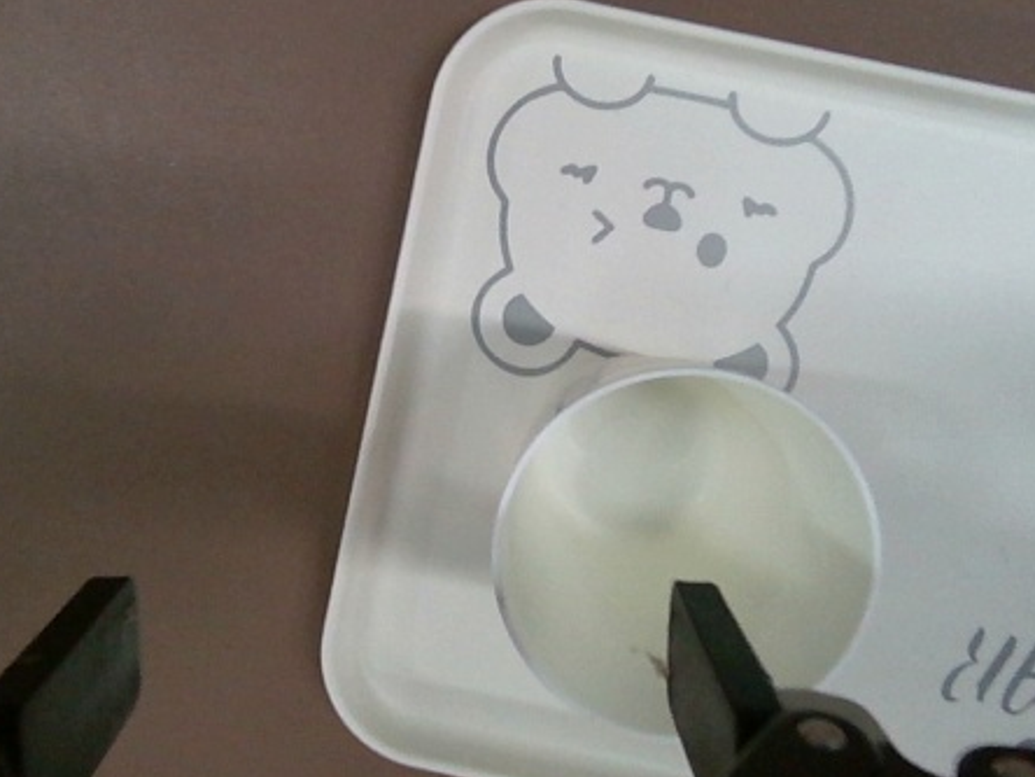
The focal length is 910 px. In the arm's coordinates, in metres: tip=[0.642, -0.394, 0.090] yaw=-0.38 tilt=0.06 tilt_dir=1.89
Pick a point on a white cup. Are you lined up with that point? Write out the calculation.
White cup: pixel (677, 474)
Spot straight below the gripper: (439, 488)
Gap right in the image ≈ 0.069 m
Gap up in the image ≈ 0.004 m
Image right, in the arm's axes = (cos(yaw), sin(yaw)) = (cos(-0.38), sin(-0.38)) = (0.929, -0.371)
Image up, in the arm's axes = (-sin(yaw), cos(yaw)) = (0.371, 0.929)
Move = gap right * image right + gap up * image up = 0.069 * (0.929, -0.371) + 0.004 * (0.371, 0.929) = (0.066, -0.022) m
Target = tip + move = (0.642, -0.394) + (0.066, -0.022) = (0.708, -0.416) m
Distance to move = sqrt(0.066^2 + (-0.022)^2) = 0.070 m
Lined up (within 0.02 m)? 0.070 >= 0.02, so no
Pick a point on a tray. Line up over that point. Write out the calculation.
Tray: pixel (947, 260)
Spot straight below the gripper: (439, 488)
Gap right in the image ≈ 0.145 m
Gap up in the image ≈ 0.064 m
Image right, in the arm's axes = (cos(yaw), sin(yaw)) = (cos(-0.38), sin(-0.38)) = (0.929, -0.371)
Image up, in the arm's axes = (-sin(yaw), cos(yaw)) = (0.371, 0.929)
Move = gap right * image right + gap up * image up = 0.145 * (0.929, -0.371) + 0.064 * (0.371, 0.929) = (0.158, 0.006) m
Target = tip + move = (0.642, -0.394) + (0.158, 0.006) = (0.800, -0.388) m
Distance to move = sqrt(0.158^2 + 0.006^2) = 0.158 m
Lined up already (within 0.02 m)? 0.158 >= 0.02, so no
